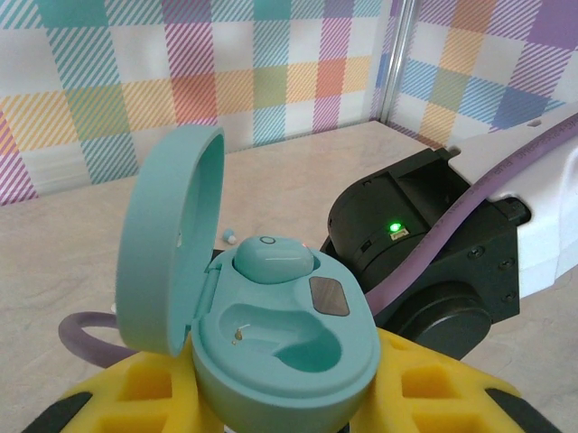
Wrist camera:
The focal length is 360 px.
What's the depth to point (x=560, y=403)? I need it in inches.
14.3 in.
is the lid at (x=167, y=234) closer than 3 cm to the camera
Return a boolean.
False
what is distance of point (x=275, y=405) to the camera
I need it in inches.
2.2 in.
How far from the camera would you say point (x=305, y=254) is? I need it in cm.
9.3 cm.
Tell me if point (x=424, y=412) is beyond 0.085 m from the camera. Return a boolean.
False
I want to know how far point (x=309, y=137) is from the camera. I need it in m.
0.867 m.
